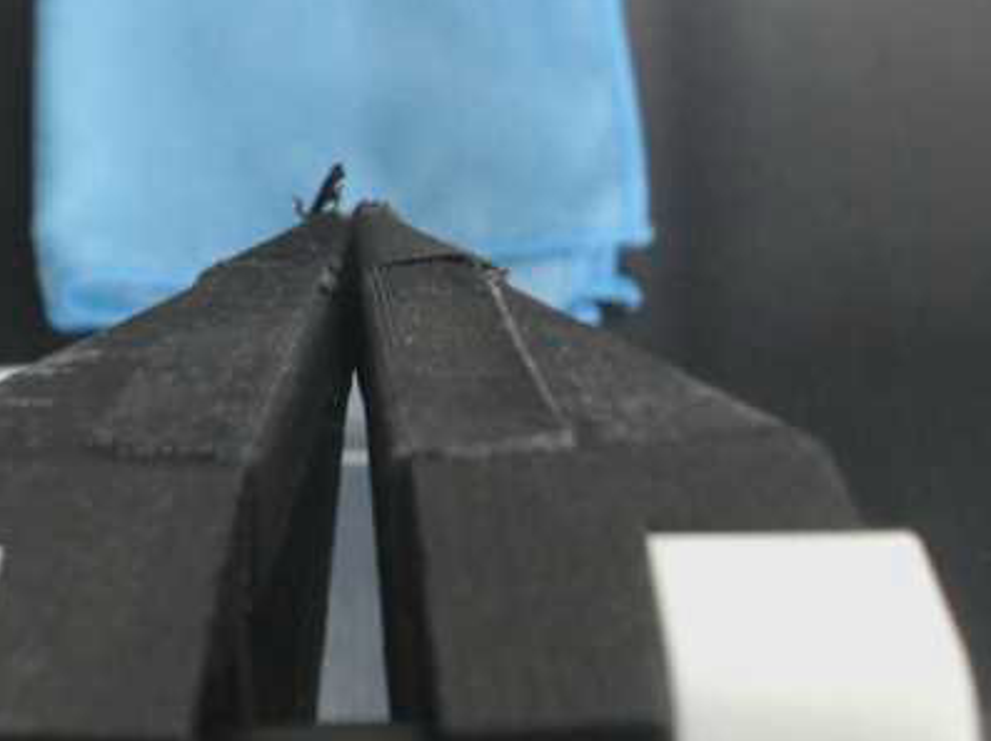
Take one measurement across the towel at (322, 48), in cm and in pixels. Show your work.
Physical size ≈ 14.8 cm
Endpoints: (35, 54), (626, 42)
Apparent size = √((626 − 35)² + (54 − 42)²) = 591 px
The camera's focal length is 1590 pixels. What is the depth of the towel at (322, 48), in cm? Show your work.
Depth = focal length × physical size / apparent size = 1590 × 14.8 / 591 = 39.8 cm
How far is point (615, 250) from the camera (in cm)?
38.7
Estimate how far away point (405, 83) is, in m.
0.393
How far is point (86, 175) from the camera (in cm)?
38.8
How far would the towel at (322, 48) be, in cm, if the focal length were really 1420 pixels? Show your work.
Depth = focal length × physical size / apparent size = 1420 × 14.8 / 591 = 35.6 cm
